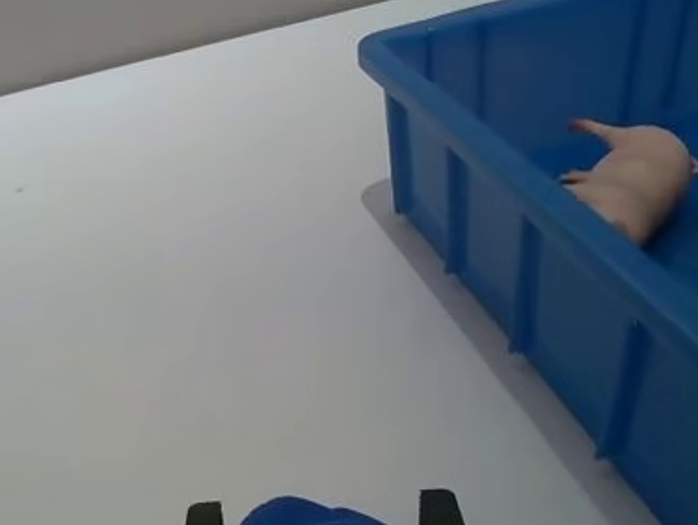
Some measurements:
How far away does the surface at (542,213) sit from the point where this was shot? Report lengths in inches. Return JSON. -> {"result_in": 7.4}
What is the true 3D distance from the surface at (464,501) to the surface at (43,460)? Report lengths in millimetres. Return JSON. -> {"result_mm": 130}
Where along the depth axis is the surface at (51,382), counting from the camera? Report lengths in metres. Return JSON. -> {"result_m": 0.252}
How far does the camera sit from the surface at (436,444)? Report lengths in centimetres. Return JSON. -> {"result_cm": 22.2}
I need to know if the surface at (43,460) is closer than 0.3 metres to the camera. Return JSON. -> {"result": true}
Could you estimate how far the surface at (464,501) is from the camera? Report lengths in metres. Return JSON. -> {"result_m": 0.205}
